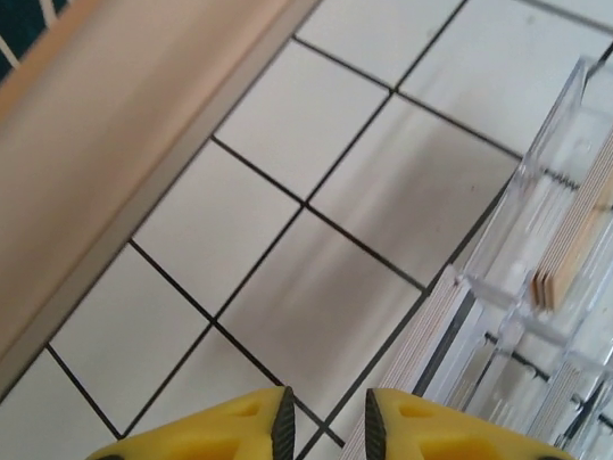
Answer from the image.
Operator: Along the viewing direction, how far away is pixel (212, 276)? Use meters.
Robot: 0.312 meters
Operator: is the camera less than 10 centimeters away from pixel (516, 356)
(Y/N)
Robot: N
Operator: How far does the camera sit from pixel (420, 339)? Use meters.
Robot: 0.144 meters
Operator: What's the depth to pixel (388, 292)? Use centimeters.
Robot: 27.0 centimeters
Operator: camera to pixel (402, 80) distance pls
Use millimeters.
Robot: 311 millimeters
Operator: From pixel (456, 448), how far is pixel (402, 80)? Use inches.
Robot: 11.1 inches
